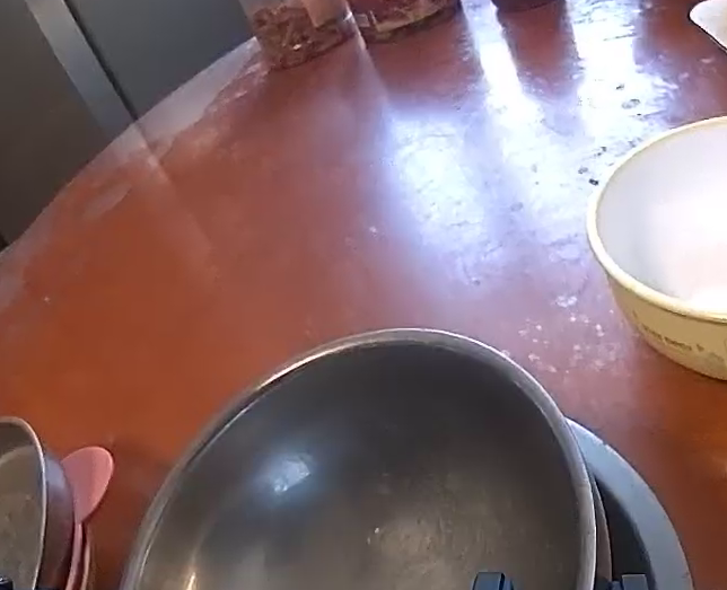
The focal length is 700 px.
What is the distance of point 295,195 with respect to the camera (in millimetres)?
442

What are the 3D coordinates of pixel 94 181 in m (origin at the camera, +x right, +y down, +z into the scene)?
(-0.300, -0.130, 0.720)

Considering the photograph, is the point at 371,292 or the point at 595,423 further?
the point at 371,292

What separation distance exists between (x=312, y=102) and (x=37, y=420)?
0.325 metres

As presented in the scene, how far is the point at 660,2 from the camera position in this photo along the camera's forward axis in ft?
1.522

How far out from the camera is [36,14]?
95.2 centimetres

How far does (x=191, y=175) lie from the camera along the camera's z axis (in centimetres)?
56.9

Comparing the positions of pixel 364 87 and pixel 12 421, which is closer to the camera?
pixel 12 421

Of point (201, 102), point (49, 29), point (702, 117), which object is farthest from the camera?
point (49, 29)

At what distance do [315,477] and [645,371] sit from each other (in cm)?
12.1

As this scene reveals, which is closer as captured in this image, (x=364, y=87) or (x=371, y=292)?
(x=371, y=292)

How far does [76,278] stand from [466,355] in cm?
45.9

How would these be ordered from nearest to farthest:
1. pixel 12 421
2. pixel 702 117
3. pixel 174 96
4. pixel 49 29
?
pixel 12 421 < pixel 702 117 < pixel 174 96 < pixel 49 29

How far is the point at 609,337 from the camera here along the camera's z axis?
0.793 ft

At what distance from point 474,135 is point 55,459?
0.282 meters

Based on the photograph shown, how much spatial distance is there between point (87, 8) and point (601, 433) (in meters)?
1.122

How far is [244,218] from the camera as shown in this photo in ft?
1.486

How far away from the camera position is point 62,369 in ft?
1.409

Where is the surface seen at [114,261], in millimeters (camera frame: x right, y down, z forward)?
(-194, -31, 515)

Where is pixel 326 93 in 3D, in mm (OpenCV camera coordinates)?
(-37, -168, 569)

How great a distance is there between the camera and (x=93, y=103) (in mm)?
1061

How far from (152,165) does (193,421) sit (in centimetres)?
39.5

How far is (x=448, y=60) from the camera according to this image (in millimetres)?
515
